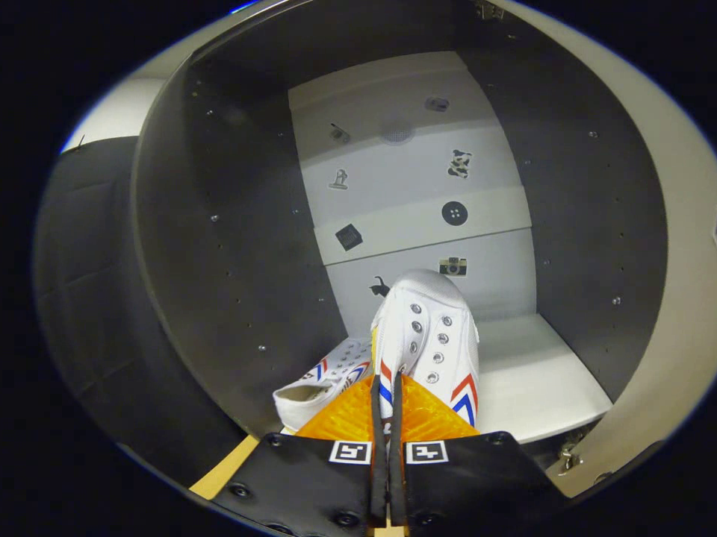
Query: how far apart the point at (593, 356) and the white shelf at pixel (549, 373)
Result: They're about 0.055 m apart.
Query: Which one is closer to the lens, the open shoe cabinet at pixel (228, 246) or the point at (273, 318), in this image?
Result: The open shoe cabinet at pixel (228, 246) is closer to the camera.
Query: What is the distance between the camera and the white shelf at pixel (549, 373)?
Result: Close to 0.176 m.
